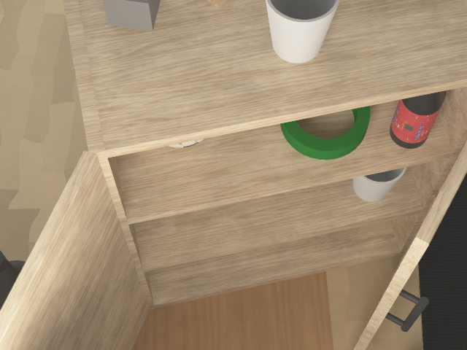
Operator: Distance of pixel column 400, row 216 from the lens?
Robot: Roughly 119 cm.
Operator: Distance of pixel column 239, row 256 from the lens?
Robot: Roughly 134 cm.
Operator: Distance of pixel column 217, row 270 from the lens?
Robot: Roughly 133 cm.
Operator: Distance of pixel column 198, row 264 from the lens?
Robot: Roughly 134 cm.
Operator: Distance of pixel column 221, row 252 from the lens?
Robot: Roughly 116 cm.
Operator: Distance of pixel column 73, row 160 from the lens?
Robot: Roughly 143 cm.
